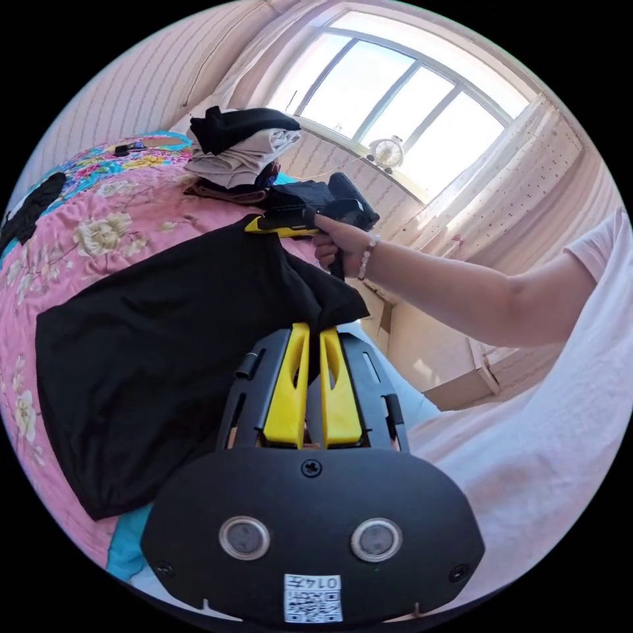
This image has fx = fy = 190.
**Question:** Is it the spot at x=441, y=366 or the spot at x=214, y=206 that's farther from the camera?
[1] the spot at x=214, y=206
[2] the spot at x=441, y=366
**Answer:** 2

**Question:** Is the spot at x=380, y=182 less than 0.74 meters away from where the picture was taken?
[1] No
[2] Yes
**Answer:** 1

**Question:** Please report the distance between the lens and the spot at x=310, y=168.
[1] 1.179 meters
[2] 1.807 meters
[3] 0.770 meters
[4] 0.502 meters
**Answer:** 1

**Question:** Give the depth of the spot at x=185, y=234 relative to the camera.
[1] 0.314 meters
[2] 0.205 meters
**Answer:** 1

**Question:** If I drew a straight line from the spot at x=214, y=206 to the spot at x=441, y=366, how long would it be?
[1] 2.531 meters
[2] 0.754 meters
[3] 1.691 meters
[4] 1.129 meters
**Answer:** 4

**Question:** How far away does the spot at x=301, y=246 sit from the point where this was shot?
[1] 0.773 meters
[2] 1.190 meters
[3] 0.502 meters
[4] 1.831 meters
**Answer:** 3

